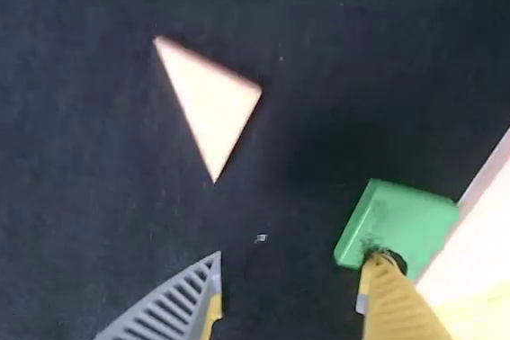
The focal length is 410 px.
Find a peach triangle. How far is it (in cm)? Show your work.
Pixel: (210, 99)
Opposite edges: (182, 111), (251, 81)
Span in the image = sqrt((251 - 182)^2 + (111 - 81)^2) = 75 px
True span ≈ 2.3 cm
Depth = focal length * true span / span in the image = 410 * 2.3 / 75 = 12.6 cm
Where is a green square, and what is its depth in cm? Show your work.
Pixel: (400, 223)
Opposite edges: (349, 219), (444, 245)
Span in the image = sqrt((444 - 349)^2 + (245 - 219)^2) = 98 px
True span ≈ 3.5 cm
Depth = focal length * true span / span in the image = 410 * 3.5 / 98 = 14.6 cm
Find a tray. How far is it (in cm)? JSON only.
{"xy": [509, 244], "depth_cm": 15.4}
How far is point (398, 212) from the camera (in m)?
0.141
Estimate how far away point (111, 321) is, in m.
0.180
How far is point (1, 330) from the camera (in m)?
0.185
